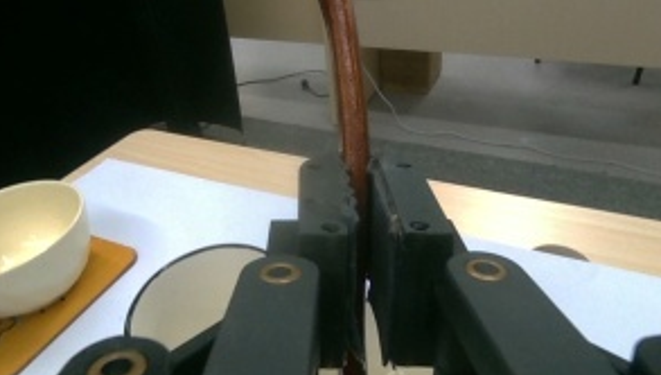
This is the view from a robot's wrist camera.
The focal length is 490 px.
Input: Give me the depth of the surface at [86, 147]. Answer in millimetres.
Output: 1432 millimetres.
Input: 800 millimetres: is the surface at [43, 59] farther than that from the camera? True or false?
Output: True.
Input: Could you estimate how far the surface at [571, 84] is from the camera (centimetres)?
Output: 206.1 centimetres.
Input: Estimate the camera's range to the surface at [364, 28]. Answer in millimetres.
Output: 1694 millimetres.
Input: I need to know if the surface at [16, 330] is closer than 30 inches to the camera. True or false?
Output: True.
